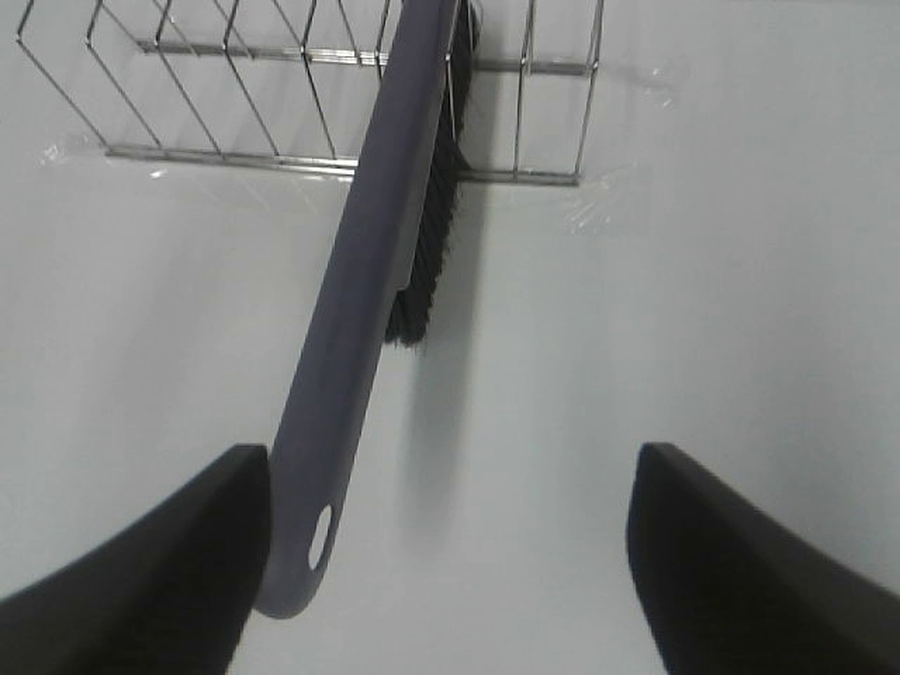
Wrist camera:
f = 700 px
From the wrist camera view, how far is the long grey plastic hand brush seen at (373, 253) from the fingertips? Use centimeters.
approximately 18.1 centimeters

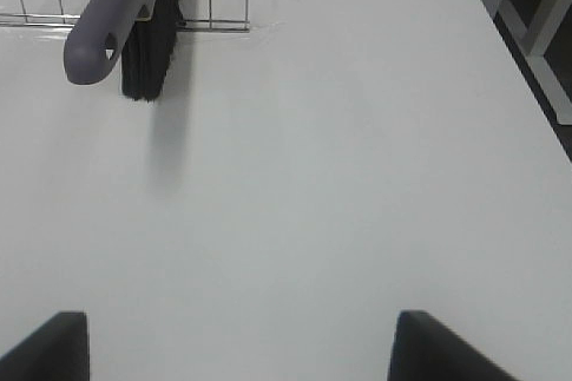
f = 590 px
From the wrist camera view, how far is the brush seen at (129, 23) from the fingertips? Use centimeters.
approximately 31.9 centimeters

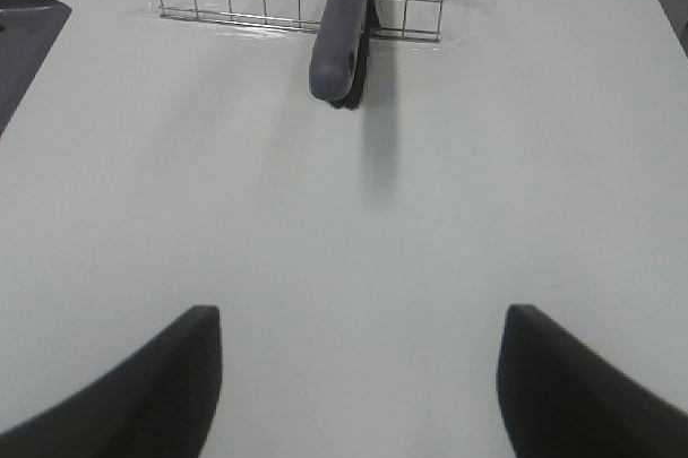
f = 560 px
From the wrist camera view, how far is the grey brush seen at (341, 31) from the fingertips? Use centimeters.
approximately 28.5 centimeters

